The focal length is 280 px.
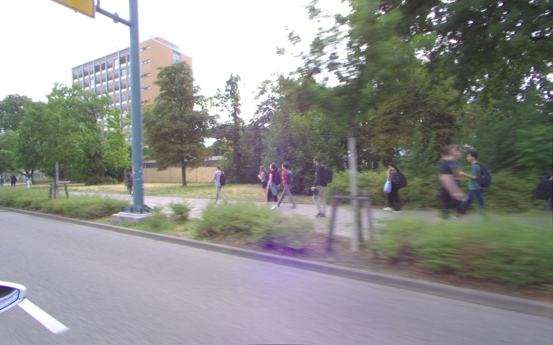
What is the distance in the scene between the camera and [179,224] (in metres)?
8.50

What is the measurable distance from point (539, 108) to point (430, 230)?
7440mm

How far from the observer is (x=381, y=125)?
784 inches

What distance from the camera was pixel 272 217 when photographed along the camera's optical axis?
5.84 meters

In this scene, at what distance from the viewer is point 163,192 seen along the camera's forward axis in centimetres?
1975

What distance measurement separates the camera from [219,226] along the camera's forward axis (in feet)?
23.5

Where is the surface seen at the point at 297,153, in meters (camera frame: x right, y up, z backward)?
(1.12, 1.30, -15.68)

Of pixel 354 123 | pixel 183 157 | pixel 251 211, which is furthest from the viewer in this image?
pixel 183 157

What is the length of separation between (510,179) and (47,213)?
53.6ft

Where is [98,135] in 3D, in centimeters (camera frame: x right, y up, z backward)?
(-2077, 475, -3303)

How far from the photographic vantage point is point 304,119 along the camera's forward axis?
17.3m

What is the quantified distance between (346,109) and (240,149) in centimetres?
2483

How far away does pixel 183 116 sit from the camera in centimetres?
2560

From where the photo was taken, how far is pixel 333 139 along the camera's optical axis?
19483 millimetres

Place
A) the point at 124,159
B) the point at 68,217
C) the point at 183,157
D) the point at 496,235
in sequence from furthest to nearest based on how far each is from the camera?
the point at 124,159 > the point at 183,157 > the point at 68,217 > the point at 496,235

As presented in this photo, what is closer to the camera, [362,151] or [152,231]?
[152,231]

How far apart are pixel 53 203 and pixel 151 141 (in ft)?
43.7

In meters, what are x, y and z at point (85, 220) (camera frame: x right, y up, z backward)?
(-6.38, -1.37, -9.44)

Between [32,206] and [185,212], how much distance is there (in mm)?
9711

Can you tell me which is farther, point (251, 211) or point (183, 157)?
point (183, 157)

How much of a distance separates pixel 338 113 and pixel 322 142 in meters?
11.3

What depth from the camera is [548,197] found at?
592 centimetres
